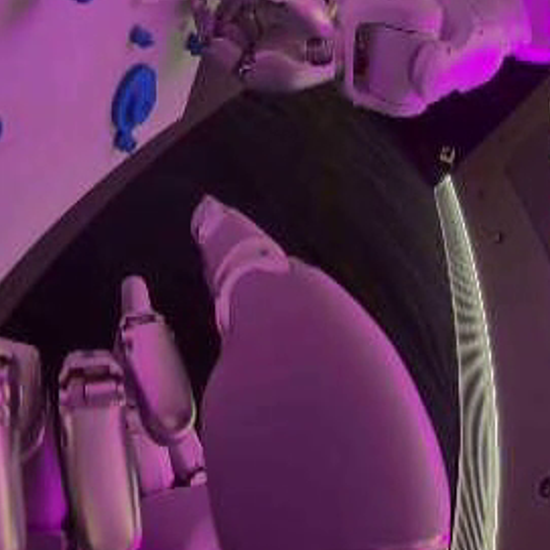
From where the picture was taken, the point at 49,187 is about 188 mm away.
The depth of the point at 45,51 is 113 mm.
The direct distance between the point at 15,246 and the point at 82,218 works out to 108 mm.
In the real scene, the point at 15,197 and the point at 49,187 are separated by 42 mm, point to point.
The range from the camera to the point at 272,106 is 1356 mm.
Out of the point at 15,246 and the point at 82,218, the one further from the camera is the point at 82,218.
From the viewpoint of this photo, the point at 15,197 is 148 mm away.
